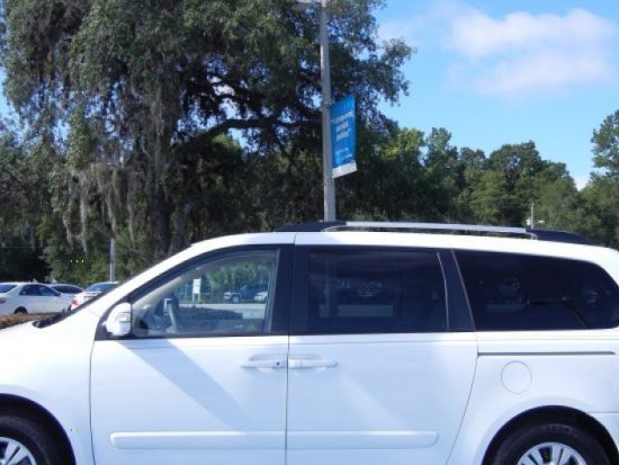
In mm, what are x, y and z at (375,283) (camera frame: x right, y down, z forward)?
(431, 331, 5242)

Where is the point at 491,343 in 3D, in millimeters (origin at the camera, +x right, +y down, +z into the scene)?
(1142, 699, 5057)

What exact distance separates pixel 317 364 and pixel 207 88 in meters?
16.8

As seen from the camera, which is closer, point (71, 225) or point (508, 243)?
point (508, 243)

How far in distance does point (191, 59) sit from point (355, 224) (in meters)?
13.8

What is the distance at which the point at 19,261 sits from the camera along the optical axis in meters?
72.9

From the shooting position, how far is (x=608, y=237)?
7984 centimetres

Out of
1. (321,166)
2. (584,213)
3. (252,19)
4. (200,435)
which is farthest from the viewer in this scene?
(584,213)

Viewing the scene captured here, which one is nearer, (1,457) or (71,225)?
(1,457)

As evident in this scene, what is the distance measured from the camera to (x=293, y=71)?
18311 millimetres

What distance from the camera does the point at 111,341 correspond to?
196 inches

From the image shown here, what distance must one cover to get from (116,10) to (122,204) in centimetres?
514

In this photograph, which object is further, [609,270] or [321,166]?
[321,166]

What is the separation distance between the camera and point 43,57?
19.4 m

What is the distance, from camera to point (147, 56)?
17.4 m

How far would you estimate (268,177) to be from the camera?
22.6 metres

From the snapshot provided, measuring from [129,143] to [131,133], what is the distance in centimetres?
32

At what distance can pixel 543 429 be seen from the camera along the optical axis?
5018 mm

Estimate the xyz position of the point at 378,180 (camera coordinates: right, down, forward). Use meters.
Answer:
(1.86, -1.39, 21.39)

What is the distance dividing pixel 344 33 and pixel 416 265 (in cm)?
1634

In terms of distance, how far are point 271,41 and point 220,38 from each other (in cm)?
162

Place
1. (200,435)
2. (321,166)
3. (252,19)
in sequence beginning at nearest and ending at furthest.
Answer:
(200,435)
(252,19)
(321,166)

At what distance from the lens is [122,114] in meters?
19.0
